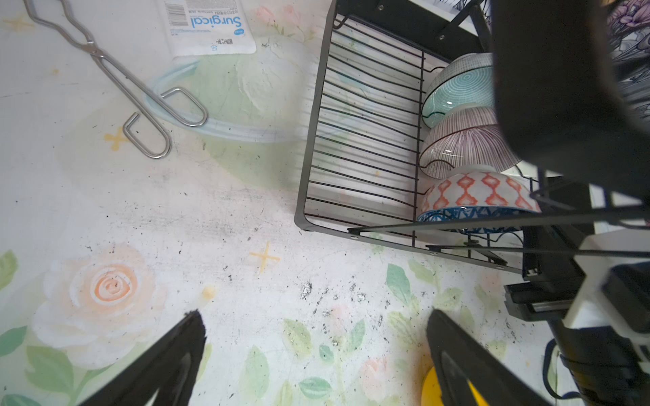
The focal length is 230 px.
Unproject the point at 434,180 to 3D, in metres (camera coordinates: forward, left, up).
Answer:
(0.336, -0.171, 0.021)

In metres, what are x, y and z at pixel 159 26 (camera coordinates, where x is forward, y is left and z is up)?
(0.258, 0.179, 0.178)

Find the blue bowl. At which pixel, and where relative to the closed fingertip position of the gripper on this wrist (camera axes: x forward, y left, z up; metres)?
(475, 196), offset (0.123, -0.150, 0.050)

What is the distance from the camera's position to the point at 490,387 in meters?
0.065

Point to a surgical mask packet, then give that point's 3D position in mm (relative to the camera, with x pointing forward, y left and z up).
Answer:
(207, 28), at (269, 130, 185)

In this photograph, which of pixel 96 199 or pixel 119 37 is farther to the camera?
pixel 119 37

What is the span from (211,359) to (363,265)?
7.28 inches

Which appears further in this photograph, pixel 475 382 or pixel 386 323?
pixel 386 323

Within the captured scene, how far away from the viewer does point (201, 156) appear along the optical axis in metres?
0.250

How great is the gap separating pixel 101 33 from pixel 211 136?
0.483 feet

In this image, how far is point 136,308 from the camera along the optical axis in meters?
0.212

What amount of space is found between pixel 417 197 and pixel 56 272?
39.5cm

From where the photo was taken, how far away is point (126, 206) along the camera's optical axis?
0.729 feet

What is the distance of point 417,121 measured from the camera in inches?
13.49

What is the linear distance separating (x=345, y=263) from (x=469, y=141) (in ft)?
0.738

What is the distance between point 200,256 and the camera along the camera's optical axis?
0.234 metres

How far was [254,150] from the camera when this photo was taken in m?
0.268

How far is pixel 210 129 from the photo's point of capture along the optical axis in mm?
257

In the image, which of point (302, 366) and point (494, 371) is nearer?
point (494, 371)
